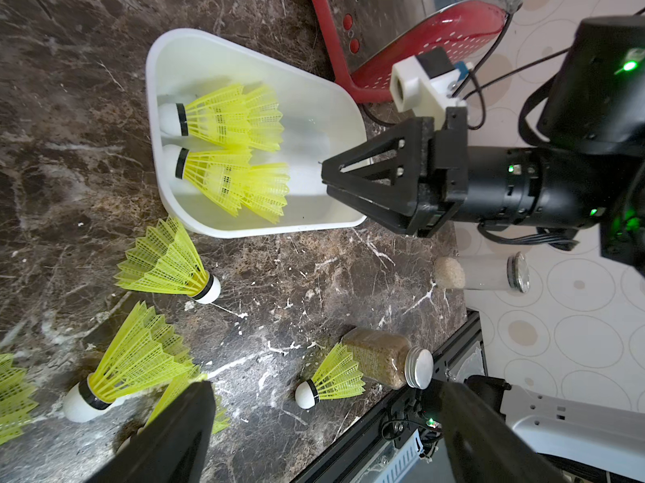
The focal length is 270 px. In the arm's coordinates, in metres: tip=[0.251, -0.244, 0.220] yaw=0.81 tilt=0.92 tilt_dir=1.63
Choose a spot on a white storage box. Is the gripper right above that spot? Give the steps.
White storage box: pixel (196, 62)
Going straight down, the gripper lands at: (175, 327)
Gap right in the picture ≈ -0.010 m, after correcting for the viewing angle (in raw pixels, the point is right of the landing spot)
Gap up in the picture ≈ 0.221 m
Picture right, in the arm's axes = (cos(yaw), sin(yaw)) = (cos(0.81), sin(0.81)) = (0.689, 0.724)
Picture up, in the arm's axes = (-sin(yaw), cos(yaw)) = (-0.724, 0.689)
Move = gap right × picture right + gap up × picture up = -0.010 × (0.689, 0.724) + 0.221 × (-0.724, 0.689) = (-0.167, 0.145) m
Goal = tip + move = (0.251, -0.244) + (-0.167, 0.145) = (0.084, -0.099) m
Length of the move = √((-0.167)² + 0.145²) = 0.221 m
Lined up (within 0.02 m)? 0.221 ≥ 0.02, so no
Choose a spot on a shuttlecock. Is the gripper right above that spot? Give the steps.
Shuttlecock: pixel (336, 381)
Going straight down, the gripper lands at: (175, 327)
Gap right in the picture ≈ 0.168 m
Gap up in the picture ≈ -0.071 m
Picture right, in the arm's axes = (cos(yaw), sin(yaw)) = (cos(0.81), sin(0.81)) = (0.689, 0.724)
Picture up, in the arm's axes = (-sin(yaw), cos(yaw)) = (-0.724, 0.689)
Move = gap right × picture right + gap up × picture up = 0.168 × (0.689, 0.724) + (-0.071) × (-0.724, 0.689) = (0.167, 0.073) m
Goal = tip + move = (0.251, -0.244) + (0.167, 0.073) = (0.418, -0.171) m
Length of the move = √(0.167² + 0.073²) = 0.182 m
Lined up (within 0.02 m)? 0.182 ≥ 0.02, so no
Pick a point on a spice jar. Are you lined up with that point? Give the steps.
Spice jar: pixel (395, 363)
Going straight down, the gripper lands at: (175, 327)
Gap right in the picture ≈ 0.217 m
Gap up in the picture ≈ -0.050 m
Picture right, in the arm's axes = (cos(yaw), sin(yaw)) = (cos(0.81), sin(0.81)) = (0.689, 0.724)
Picture up, in the arm's axes = (-sin(yaw), cos(yaw)) = (-0.724, 0.689)
Move = gap right × picture right + gap up × picture up = 0.217 × (0.689, 0.724) + (-0.050) × (-0.724, 0.689) = (0.186, 0.123) m
Goal = tip + move = (0.251, -0.244) + (0.186, 0.123) = (0.437, -0.121) m
Length of the move = √(0.186² + 0.123²) = 0.223 m
Lined up (within 0.02 m)? 0.223 ≥ 0.02, so no
